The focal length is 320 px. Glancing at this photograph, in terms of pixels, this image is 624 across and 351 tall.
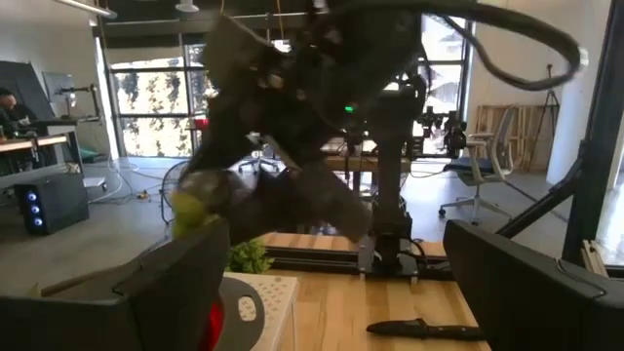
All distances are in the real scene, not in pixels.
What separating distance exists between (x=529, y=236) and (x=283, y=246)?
2.60m

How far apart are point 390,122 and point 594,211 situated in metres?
0.43

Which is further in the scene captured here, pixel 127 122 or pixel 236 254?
pixel 127 122

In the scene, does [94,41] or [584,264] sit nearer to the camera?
[584,264]

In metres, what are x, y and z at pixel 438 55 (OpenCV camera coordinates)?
(1.659, -1.648, 4.187)

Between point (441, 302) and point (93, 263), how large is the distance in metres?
2.59

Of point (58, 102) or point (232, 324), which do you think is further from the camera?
point (58, 102)

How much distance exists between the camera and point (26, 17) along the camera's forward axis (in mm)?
3750

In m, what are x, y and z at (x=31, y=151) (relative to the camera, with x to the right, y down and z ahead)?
(-2.675, -0.255, 2.955)

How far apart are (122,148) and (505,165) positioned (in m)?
5.27

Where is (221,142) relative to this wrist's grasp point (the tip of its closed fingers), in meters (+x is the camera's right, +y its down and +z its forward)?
(-0.077, -0.045, 0.121)

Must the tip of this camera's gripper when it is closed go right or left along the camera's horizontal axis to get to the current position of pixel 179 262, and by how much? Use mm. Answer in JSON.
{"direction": "left", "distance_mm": 41}

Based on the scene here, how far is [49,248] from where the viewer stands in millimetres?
2568

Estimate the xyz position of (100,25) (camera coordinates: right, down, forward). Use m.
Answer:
(-3.163, -2.267, 4.629)

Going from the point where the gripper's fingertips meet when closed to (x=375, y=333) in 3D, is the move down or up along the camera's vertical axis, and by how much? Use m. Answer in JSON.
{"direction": "down", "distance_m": 0.234}

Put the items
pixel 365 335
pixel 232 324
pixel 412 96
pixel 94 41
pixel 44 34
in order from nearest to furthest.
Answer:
pixel 232 324 → pixel 412 96 → pixel 365 335 → pixel 44 34 → pixel 94 41

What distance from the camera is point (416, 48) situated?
8.07 inches

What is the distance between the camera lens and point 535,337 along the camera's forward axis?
69mm

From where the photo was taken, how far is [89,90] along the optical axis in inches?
145.06

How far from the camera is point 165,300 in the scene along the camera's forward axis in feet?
0.22

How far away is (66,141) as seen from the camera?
11.107 feet

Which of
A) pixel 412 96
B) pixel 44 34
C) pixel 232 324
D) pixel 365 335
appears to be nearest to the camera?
pixel 232 324

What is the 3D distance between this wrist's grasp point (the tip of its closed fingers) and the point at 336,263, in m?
0.62

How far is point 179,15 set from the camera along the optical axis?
451.8 centimetres

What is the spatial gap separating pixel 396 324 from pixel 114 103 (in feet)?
18.47

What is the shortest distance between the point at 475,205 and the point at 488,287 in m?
3.33

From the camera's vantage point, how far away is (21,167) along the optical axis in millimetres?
2937
